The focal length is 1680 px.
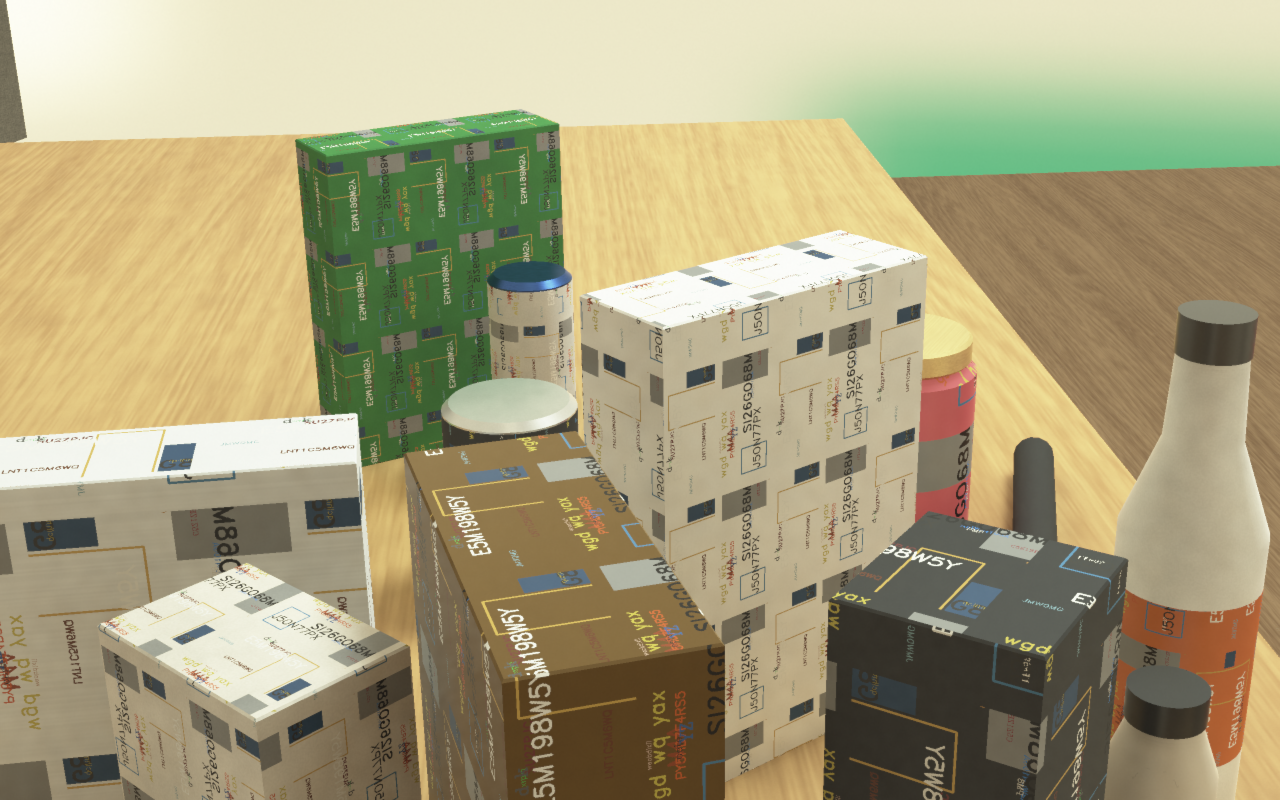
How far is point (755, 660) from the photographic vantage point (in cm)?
75.4

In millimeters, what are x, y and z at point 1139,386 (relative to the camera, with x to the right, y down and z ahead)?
(1061, -29, 3574)

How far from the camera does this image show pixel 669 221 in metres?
1.645

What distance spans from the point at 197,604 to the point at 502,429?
0.983 feet

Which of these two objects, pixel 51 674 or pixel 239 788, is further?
pixel 51 674

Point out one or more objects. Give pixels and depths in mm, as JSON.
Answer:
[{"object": "bottle", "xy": [1199, 531], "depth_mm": 664}]

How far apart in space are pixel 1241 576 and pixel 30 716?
19.65 inches

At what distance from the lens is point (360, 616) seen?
2.330ft

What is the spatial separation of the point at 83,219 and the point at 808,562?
115.4 centimetres

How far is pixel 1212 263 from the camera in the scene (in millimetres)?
4378

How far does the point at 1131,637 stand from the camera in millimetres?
692

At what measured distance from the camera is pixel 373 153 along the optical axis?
103.8 cm

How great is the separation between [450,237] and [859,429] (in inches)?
16.30

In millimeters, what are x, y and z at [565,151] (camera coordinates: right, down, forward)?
(-85, -285, 1928)

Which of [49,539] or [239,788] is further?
[49,539]

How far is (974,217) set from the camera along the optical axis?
482.5 centimetres

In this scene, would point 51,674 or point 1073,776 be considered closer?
point 1073,776

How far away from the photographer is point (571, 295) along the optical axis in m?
1.047
